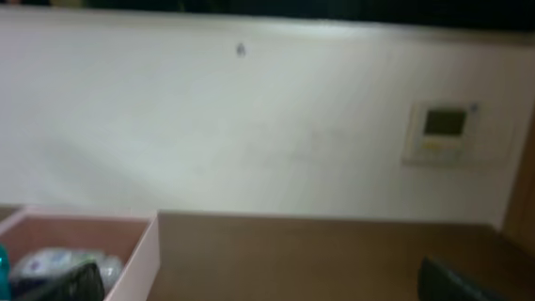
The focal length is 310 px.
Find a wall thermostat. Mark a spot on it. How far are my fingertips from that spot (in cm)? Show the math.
Where the fingertips would meet: at (248, 278), depth: about 9.5 cm
Wall thermostat: at (443, 125), depth: about 60.8 cm
Forward = object depth - fingertip depth = 60.8 - 9.5 = 51.3 cm
Right of the fingertips: about 39.0 cm
Down from the fingertips: about -11.7 cm
Distance = sqrt(forward^2 + right^2 + down^2) = sqrt(51.3^2 + 39.0^2 + (-11.7)^2) = 65.5 cm
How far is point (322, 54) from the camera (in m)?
0.566
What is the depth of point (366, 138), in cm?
61.7
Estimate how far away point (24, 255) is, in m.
0.425
